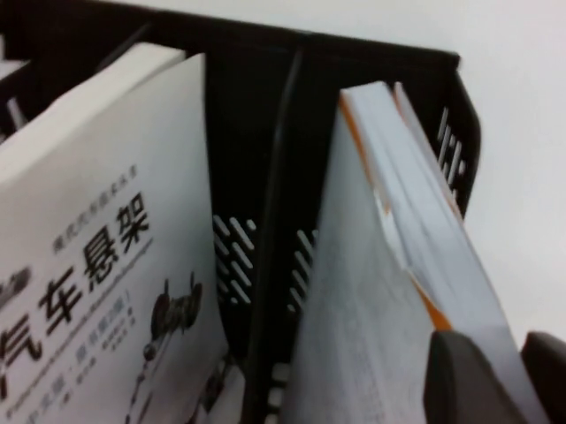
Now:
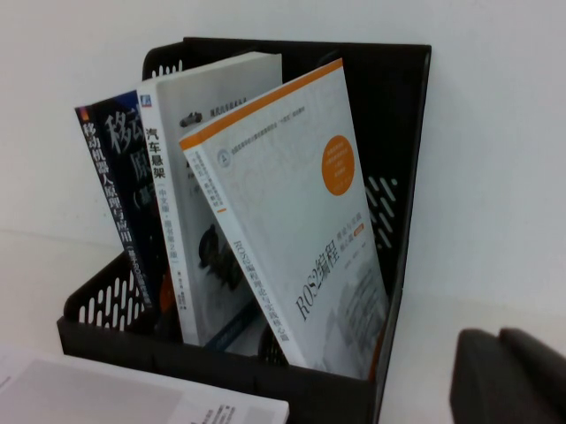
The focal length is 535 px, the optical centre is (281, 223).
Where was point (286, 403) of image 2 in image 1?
out of view
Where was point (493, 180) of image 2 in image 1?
[500, 252]
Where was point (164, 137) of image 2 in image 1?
out of view
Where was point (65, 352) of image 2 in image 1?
out of view
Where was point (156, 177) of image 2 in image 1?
out of view
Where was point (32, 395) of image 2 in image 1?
out of view
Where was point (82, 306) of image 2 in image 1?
out of view
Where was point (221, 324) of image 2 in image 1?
out of view
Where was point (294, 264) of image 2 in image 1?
out of view
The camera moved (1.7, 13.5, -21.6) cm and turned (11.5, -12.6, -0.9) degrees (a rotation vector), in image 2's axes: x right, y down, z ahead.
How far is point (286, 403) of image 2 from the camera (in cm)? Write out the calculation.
Match in image 1: out of view, so can't triangulate
Depth ≈ 37.9 cm
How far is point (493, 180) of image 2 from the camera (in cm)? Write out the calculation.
Match in image 1: (500, 252)
Lens distortion: small
Corrected for the turn = (500, 252) rotated by (-11.5, 12.6, 0.9) degrees = (664, 379)
Shift in y = 379 − 180 = 199 px
Pixels from centre = 379 − 223 = 156 px
Depth = (focal length × move down − pixels from centre × move ahead) ÷ shift = (535 × 13.5 − 156 × (-21.6)) ÷ 199 = (7222.5 − (-3369.6)) ÷ 199 = 10592.1 ÷ 199 = 53.2 cm
